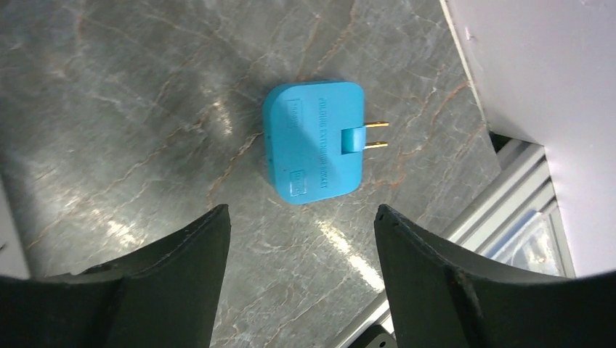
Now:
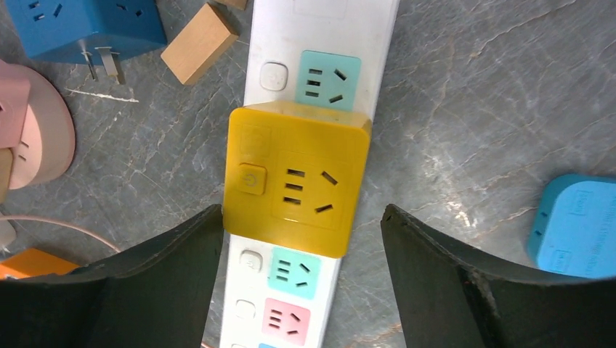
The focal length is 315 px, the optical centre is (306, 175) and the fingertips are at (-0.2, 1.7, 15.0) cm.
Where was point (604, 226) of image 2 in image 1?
[322, 133]
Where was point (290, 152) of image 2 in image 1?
out of view
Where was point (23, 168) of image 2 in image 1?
out of view
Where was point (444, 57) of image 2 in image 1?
out of view
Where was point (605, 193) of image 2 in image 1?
[312, 97]
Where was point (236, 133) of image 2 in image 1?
out of view
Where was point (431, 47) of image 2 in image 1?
out of view
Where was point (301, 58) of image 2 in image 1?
out of view
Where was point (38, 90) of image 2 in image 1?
out of view
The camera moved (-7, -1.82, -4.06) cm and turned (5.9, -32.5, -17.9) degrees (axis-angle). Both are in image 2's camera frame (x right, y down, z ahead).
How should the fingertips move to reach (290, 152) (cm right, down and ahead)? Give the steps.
In image 1: out of view, so can't triangulate
Depth: about 13.0 cm
Right of the camera = (x - centre x) * depth / focal length = (290 - 306) * 13.0 / 315 = -0.7 cm
Down from the camera = (y - centre y) * depth / focal length = (152 - 175) * 13.0 / 315 = -0.9 cm
From the fingertips = (right, down, depth) - fingertips = (-0.7, -0.9, 13.0) - (-0.2, 1.7, 15.0) = (-0.5, -2.6, -2.0) cm
Between the fingers? no
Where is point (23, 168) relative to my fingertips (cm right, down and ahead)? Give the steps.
In image 1: out of view, so can't triangulate
Depth: about 24.9 cm
Right of the camera: about -22.6 cm
Down from the camera: about -0.5 cm
From the fingertips = (right, down, depth) - fingertips = (-22.6, -0.5, 24.9) - (-0.2, 1.7, 15.0) = (-22.4, -2.2, 9.9) cm
Between the fingers? no
